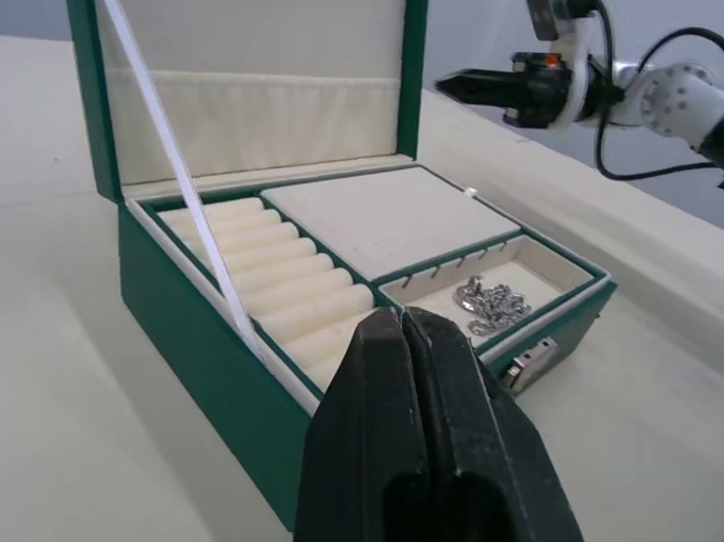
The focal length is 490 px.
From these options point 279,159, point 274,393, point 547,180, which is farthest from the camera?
point 547,180

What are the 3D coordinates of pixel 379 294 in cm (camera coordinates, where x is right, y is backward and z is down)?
(0.7, -21.5, 1.1)

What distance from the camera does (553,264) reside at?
0.30m

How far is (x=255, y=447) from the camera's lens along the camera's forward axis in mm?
174

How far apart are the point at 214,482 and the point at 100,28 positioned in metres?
0.20

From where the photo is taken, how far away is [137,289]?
0.732ft

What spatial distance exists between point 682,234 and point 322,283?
53.8 cm

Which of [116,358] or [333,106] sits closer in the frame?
[116,358]

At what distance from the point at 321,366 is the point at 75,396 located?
0.363ft

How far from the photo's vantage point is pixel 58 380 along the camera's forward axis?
0.658 ft

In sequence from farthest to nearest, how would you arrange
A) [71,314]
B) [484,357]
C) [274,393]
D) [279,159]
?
[279,159] > [71,314] > [484,357] > [274,393]

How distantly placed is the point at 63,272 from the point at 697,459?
35.6 cm

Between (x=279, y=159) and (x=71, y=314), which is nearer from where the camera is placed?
(x=71, y=314)

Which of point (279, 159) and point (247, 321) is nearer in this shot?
point (247, 321)

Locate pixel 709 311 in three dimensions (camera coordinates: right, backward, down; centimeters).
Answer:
(29.8, -41.0, 3.5)

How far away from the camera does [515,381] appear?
0.674 ft

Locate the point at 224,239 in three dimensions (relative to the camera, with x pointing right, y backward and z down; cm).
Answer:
(-6.2, -21.6, -1.4)

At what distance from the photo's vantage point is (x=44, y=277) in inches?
9.94

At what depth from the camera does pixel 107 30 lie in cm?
20.8

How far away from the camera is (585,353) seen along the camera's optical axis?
0.31m

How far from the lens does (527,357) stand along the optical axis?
21.0cm

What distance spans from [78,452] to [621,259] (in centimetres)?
45.9

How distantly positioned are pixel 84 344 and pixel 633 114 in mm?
425
